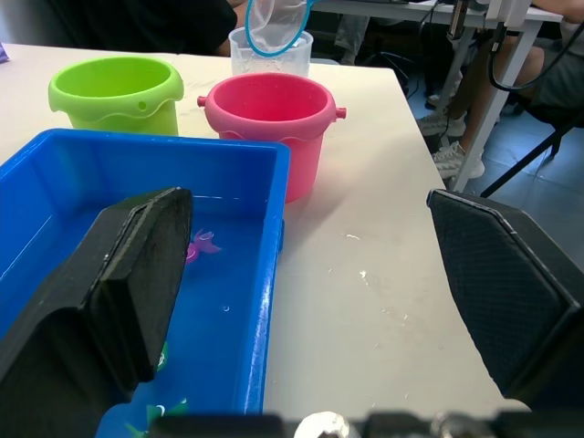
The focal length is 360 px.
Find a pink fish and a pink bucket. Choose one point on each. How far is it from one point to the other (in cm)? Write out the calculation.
Pink fish: at (202, 245), depth ≈ 27.2 cm
Pink bucket: at (266, 107), depth ≈ 35.3 cm
Difference in the image plane ≈ 13.8 cm
Depth difference = 35.3 - 27.2 = 8.1 cm
Straight-line distance = √(difference in the image plane² + depth difference²) = √(13.8² + 8.1²) = 16.0 cm
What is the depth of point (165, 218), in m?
0.075
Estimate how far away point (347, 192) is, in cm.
35.9
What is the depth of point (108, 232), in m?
0.064
